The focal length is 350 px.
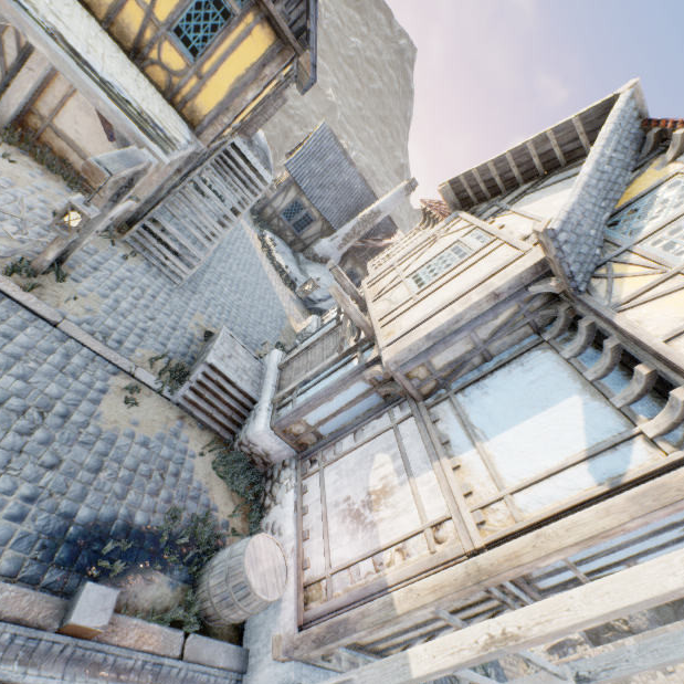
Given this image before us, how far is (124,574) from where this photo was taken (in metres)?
4.69

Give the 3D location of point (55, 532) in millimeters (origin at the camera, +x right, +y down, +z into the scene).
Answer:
(-3565, 2370, 4341)

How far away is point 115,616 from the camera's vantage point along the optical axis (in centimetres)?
422

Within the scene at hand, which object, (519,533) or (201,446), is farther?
(201,446)

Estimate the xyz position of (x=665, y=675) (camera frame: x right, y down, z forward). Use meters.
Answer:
(21.99, 22.70, 24.09)

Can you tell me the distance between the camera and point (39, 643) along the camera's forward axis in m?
3.64

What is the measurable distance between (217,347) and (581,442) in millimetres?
7030

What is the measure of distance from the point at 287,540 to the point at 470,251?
6.43 m

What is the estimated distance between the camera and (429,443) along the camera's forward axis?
5901mm

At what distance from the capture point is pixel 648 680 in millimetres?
24418

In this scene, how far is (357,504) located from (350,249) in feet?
56.1

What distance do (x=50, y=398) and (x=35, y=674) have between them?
3293 millimetres

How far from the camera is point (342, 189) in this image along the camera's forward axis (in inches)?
820

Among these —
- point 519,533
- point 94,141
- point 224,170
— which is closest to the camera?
point 519,533

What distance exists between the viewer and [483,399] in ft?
19.2

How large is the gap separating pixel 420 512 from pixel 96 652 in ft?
14.0

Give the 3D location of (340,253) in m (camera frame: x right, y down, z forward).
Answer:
(-0.08, -5.15, 20.73)

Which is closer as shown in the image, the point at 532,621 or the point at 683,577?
the point at 683,577

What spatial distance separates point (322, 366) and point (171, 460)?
3408mm

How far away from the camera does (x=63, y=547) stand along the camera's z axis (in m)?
4.32

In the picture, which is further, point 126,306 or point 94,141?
point 94,141

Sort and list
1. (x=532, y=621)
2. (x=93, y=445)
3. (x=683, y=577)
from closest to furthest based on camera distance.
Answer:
1. (x=683, y=577)
2. (x=532, y=621)
3. (x=93, y=445)

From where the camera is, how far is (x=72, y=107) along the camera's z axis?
25.8ft
